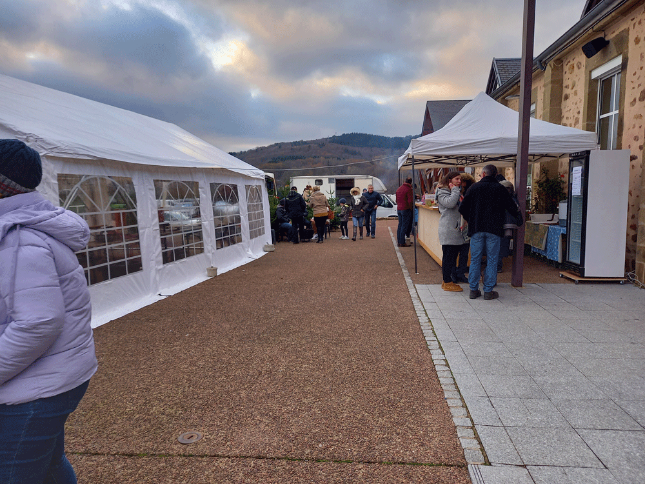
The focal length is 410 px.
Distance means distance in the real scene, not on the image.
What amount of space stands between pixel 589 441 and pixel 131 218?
19.2 ft

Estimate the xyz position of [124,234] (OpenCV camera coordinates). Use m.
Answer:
(-2.83, -0.11, 5.86)

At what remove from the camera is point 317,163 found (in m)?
65.8

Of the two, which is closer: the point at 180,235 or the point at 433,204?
the point at 180,235

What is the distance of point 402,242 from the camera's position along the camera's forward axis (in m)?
11.5

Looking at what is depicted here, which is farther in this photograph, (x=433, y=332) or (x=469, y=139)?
(x=469, y=139)

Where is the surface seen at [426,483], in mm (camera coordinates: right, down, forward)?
(550, 1280, 2174)

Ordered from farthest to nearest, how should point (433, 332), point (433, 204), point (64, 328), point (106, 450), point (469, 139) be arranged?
1. point (433, 204)
2. point (469, 139)
3. point (433, 332)
4. point (106, 450)
5. point (64, 328)

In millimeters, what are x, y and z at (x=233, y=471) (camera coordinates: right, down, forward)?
(-509, 1305, 2330)

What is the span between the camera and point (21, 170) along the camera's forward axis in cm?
142

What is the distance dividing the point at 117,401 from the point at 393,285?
4.57 meters

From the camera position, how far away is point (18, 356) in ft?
4.33

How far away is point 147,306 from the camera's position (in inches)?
233

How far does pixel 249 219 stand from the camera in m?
10.4

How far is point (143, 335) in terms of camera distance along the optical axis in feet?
15.3

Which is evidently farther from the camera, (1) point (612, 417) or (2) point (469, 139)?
(2) point (469, 139)

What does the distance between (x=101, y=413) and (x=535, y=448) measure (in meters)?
2.94

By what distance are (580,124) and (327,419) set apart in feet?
28.2

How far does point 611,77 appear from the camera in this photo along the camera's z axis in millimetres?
7641

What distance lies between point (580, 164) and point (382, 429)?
588cm

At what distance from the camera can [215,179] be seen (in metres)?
8.35

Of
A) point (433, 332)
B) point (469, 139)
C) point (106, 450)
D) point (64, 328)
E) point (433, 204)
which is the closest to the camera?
point (64, 328)

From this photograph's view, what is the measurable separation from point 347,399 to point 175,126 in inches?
350
